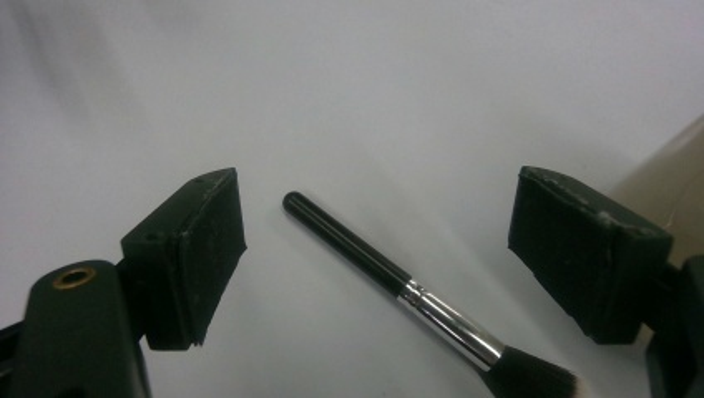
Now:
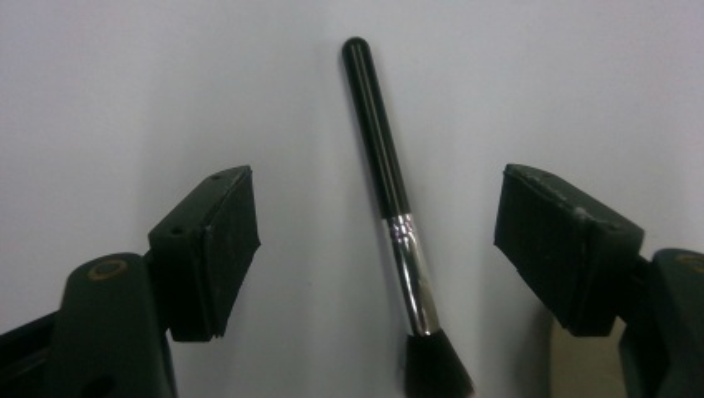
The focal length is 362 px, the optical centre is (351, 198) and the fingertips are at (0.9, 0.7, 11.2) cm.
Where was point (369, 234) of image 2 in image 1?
[392, 314]
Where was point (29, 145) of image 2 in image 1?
out of view
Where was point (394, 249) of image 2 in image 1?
[423, 314]
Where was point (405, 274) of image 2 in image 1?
[447, 329]
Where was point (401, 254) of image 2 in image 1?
[429, 314]
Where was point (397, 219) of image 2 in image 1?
[406, 289]
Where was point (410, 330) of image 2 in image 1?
[485, 366]
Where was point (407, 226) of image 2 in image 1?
[418, 288]
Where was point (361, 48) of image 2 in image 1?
[296, 198]
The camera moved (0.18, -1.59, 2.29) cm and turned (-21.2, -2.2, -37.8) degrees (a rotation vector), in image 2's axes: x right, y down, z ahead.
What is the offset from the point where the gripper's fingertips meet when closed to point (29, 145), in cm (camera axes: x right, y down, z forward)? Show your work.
Match in image 1: out of view, so can't triangulate
Depth ≈ 14.6 cm
Right of the camera = (x - centre x) * depth / focal length = (29 - 351) * 14.6 / 362 = -13.0 cm
Down from the camera = (y - centre y) * depth / focal length = (145 - 198) * 14.6 / 362 = -2.1 cm
From the fingertips = (right, down, depth) - fingertips = (-13.0, -2.1, 14.6) - (0.9, 0.7, 11.2) = (-13.9, -2.8, 3.4) cm
Between the fingers? no
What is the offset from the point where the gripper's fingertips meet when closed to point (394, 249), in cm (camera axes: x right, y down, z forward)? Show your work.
Match in image 1: (423, 314)
Lens distortion: small
Corrected for the turn = (423, 314) rotated by (21.2, 2.2, 37.8) degrees = (392, 208)
Disparity in y = 208 - 249 = -41 px
Pixels from centre = 208 - 198 = 10 px
Depth = (focal length * move down - pixels from centre * move ahead) / disparity = (362 * (-1.59) - 10 * 2.29) / (-41) = (-575.58 - 22.9) / (-41) = -598.48 / (-41) = 14.6 cm
Right of the camera = (x - centre x) * depth / focal length = (394 - 351) * 14.6 / 362 = 1.7 cm
Down from the camera = (y - centre y) * depth / focal length = (249 - 198) * 14.6 / 362 = 2.1 cm
From the fingertips = (right, down, depth) - fingertips = (1.7, 2.1, 14.6) - (0.9, 0.7, 11.2) = (0.8, 1.4, 3.4) cm
Between the fingers? no
